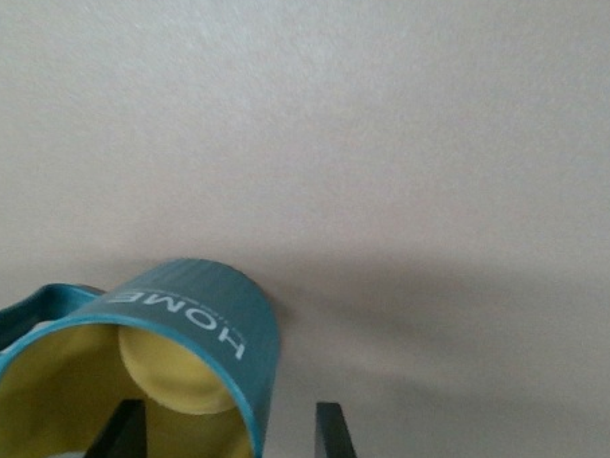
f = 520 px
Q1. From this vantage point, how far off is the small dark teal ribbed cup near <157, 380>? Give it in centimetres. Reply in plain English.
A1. In this image, the depth of the small dark teal ribbed cup near <157, 380> is roughly 21.0 centimetres.

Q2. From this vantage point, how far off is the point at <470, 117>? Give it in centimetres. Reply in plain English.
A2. In this image, the depth of the point at <470, 117> is roughly 21.3 centimetres.

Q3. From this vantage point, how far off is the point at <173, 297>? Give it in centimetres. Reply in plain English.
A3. In this image, the depth of the point at <173, 297> is roughly 15.5 centimetres.

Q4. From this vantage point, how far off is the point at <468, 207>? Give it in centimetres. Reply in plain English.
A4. In this image, the depth of the point at <468, 207> is roughly 21.8 centimetres.

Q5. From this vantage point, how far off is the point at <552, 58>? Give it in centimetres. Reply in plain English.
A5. In this image, the depth of the point at <552, 58> is roughly 20.9 centimetres.

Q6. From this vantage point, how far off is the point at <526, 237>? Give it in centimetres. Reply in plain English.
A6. In this image, the depth of the point at <526, 237> is roughly 21.9 centimetres.

